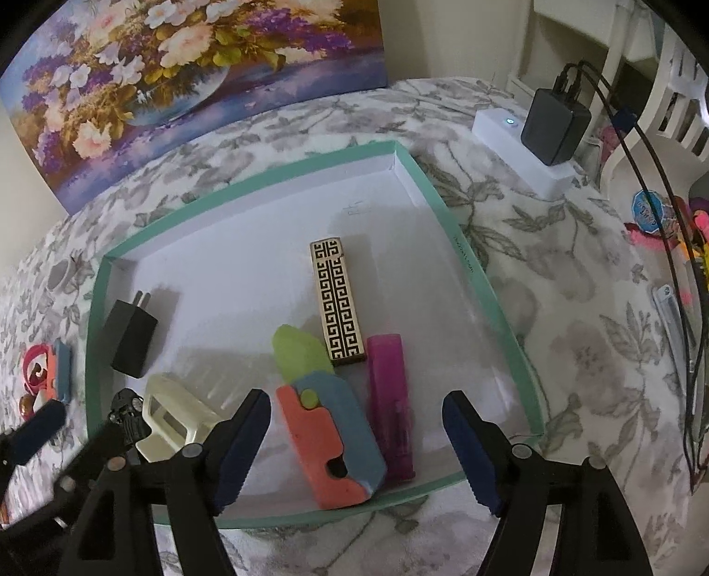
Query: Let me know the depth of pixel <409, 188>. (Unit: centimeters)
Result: 21.4
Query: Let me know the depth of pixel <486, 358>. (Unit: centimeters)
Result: 15.4
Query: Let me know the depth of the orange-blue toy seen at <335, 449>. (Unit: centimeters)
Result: 12.2
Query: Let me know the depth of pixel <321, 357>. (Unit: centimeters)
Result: 15.1
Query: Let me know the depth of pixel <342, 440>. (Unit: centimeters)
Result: 12.4
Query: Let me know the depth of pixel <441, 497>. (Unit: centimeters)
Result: 12.3
